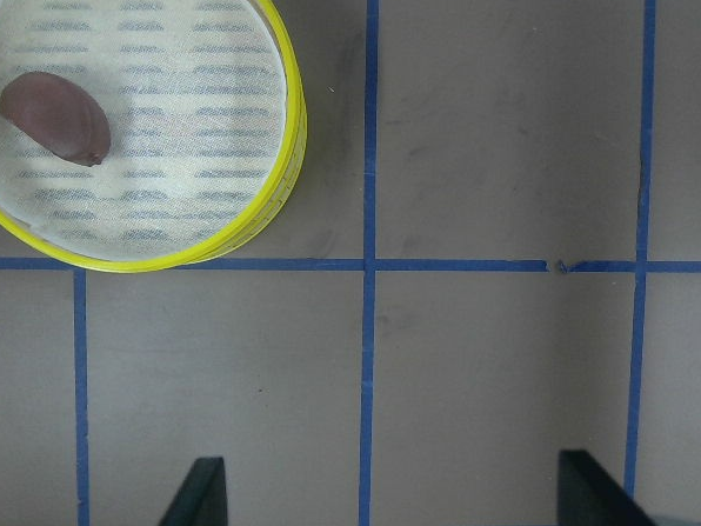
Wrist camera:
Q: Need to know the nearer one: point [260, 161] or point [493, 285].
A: Point [260, 161].
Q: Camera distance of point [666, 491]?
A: Approx. 49 cm.
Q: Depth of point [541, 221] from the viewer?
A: Approx. 47 cm.
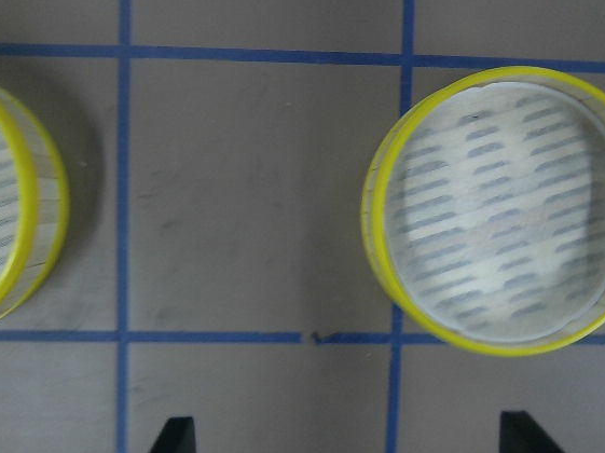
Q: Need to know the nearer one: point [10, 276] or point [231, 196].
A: Point [10, 276].
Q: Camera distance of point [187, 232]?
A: Approx. 43 cm.
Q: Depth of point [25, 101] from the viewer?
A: Approx. 42 cm.
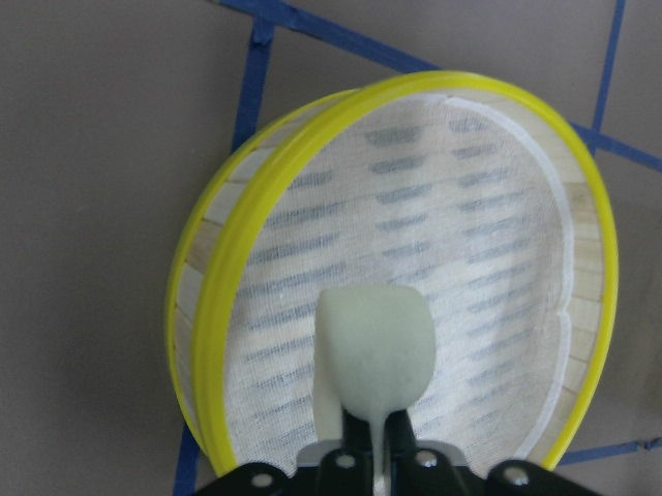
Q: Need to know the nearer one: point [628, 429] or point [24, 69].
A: Point [24, 69].
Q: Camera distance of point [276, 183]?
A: Approx. 16 cm.
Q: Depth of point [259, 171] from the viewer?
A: Approx. 17 cm.
